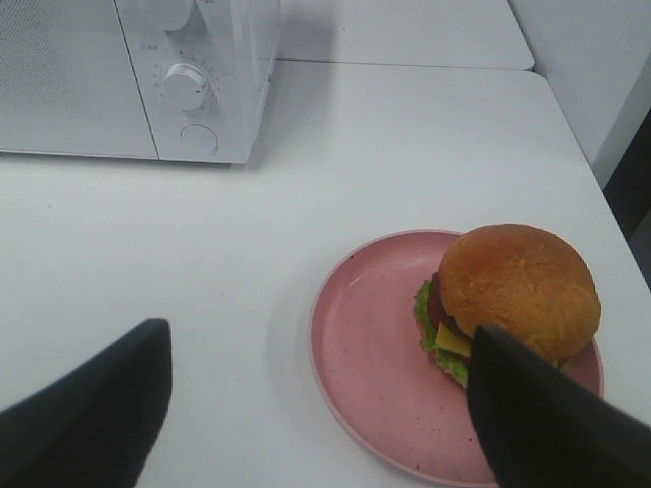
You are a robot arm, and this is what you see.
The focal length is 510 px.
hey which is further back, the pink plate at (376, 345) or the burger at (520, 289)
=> the pink plate
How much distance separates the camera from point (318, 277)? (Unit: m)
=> 0.427 m
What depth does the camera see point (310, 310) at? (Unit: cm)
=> 37.7 cm
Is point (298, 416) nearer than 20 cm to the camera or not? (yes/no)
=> no
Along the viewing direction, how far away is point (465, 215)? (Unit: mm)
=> 478 mm
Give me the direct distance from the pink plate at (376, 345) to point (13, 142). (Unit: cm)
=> 39.4 cm
